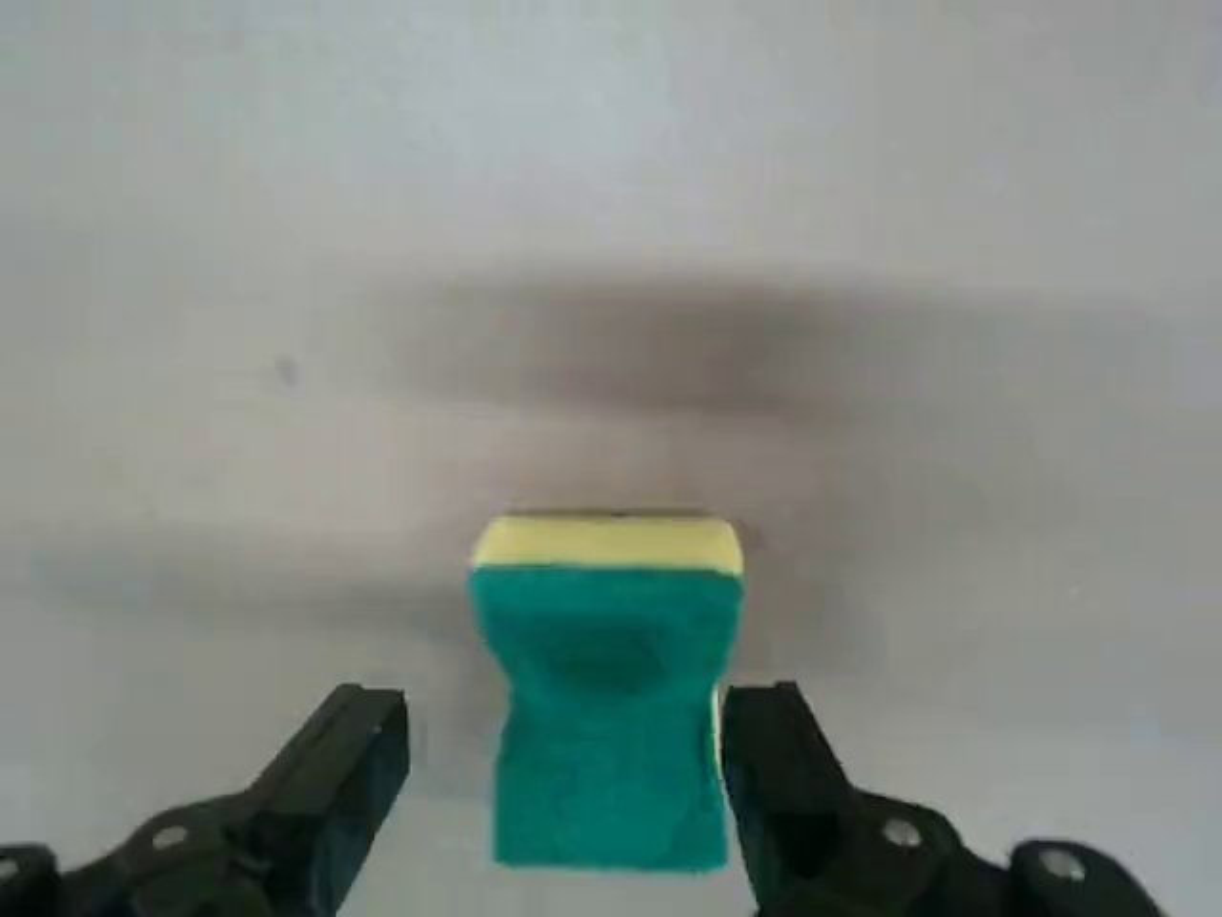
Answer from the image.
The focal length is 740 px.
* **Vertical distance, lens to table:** 7.7 inches
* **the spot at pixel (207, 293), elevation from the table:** 0.0 inches
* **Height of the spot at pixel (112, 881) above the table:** 5.2 inches
